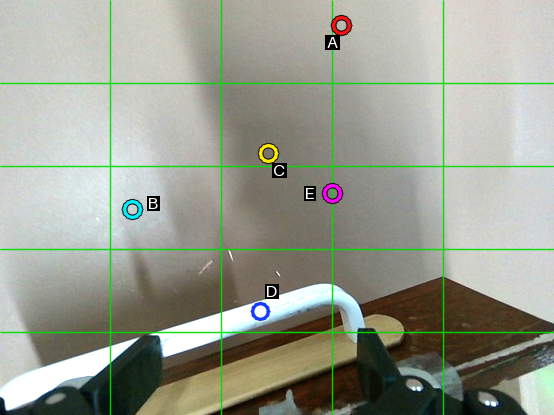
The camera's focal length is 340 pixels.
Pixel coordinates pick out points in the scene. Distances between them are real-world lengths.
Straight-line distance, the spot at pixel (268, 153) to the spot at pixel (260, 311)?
That's roughly 16 centimetres.

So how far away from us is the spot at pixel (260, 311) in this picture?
Around 16 centimetres.

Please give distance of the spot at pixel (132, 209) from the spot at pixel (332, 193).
Roughly 17 centimetres in a straight line.

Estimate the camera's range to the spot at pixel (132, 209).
Estimated at 27 centimetres.

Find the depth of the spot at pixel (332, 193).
Estimated at 31 centimetres.

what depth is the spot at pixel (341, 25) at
Roughly 28 centimetres from the viewpoint.

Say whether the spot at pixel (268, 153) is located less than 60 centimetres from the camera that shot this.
Yes

